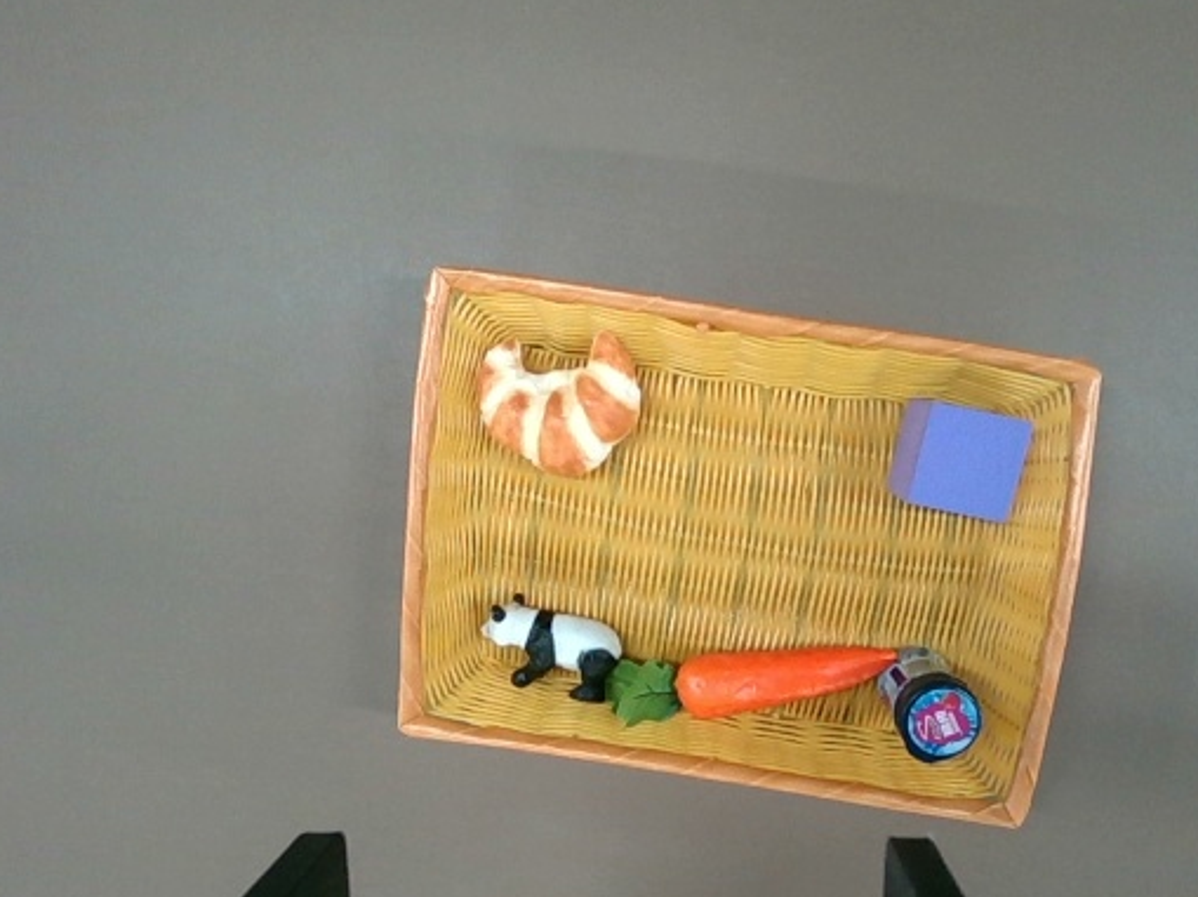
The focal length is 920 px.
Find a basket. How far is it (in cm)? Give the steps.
Location: (742, 526)
Edges: (411, 498), (1072, 597)
Span in the image = sqrt((1072 - 411)^2 + (597 - 498)^2) = 668 px
Physical span ≈ 39.5 cm
Distance from the camera = focal length * physical span / span in the image = 920 * 39.5 / 668 = 54.4 cm
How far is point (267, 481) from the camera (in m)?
0.61
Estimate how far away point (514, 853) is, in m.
0.64
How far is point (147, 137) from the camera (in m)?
0.58
